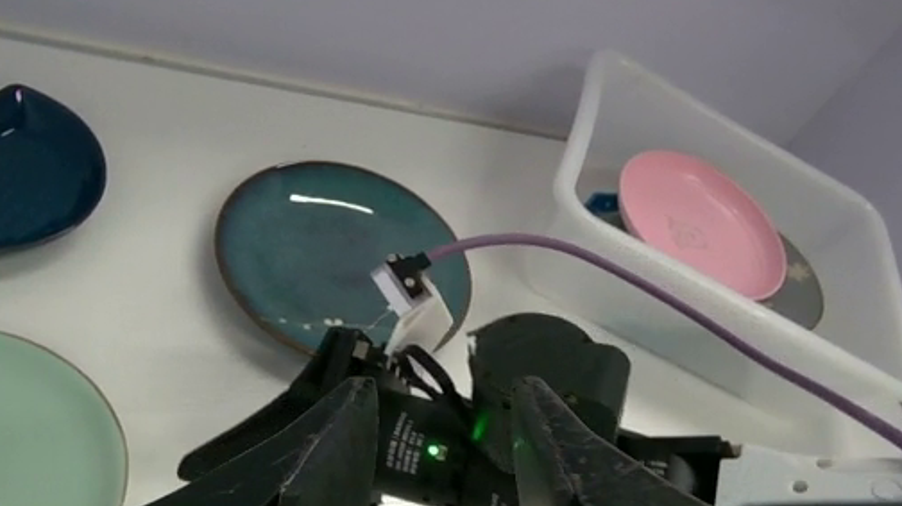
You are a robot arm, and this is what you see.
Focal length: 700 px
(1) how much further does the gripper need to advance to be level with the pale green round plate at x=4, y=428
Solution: About 4.9 inches along the axis.
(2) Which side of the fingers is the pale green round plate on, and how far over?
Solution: Around 10.5 inches left.
